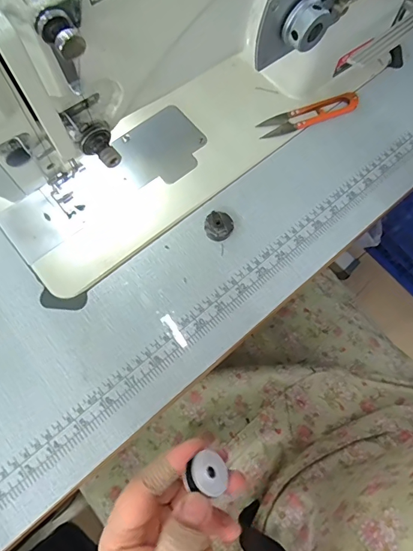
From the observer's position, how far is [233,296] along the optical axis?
1.265 feet

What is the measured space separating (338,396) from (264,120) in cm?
33.4

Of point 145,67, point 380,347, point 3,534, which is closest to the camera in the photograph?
point 145,67

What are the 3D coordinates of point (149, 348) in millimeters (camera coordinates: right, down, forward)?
(-50, 64, 371)

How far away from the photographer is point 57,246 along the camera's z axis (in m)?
0.398

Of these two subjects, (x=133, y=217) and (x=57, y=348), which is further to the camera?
(x=133, y=217)

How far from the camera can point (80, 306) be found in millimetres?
383

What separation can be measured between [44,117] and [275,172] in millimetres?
251

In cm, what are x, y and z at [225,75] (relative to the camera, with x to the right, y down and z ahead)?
(2.2, -22.8, 45.6)

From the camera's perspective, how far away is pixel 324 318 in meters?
0.567

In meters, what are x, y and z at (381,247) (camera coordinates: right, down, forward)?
(0.491, -0.079, 1.134)

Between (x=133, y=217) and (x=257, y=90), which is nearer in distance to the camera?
(x=133, y=217)

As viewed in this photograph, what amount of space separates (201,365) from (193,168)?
0.654ft

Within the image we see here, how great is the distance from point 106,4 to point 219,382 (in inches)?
17.22

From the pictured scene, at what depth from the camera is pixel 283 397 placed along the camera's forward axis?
0.511 meters

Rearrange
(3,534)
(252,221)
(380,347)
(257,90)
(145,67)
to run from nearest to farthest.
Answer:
(145,67), (3,534), (252,221), (257,90), (380,347)

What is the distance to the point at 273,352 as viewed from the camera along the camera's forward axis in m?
0.579

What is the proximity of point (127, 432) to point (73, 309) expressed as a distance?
11.7cm

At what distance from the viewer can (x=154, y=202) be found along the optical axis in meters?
0.416

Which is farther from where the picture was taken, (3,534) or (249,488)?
(249,488)

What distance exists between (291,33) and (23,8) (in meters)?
0.197

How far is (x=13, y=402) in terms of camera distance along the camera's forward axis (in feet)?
1.173

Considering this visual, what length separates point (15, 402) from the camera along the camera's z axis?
358 millimetres
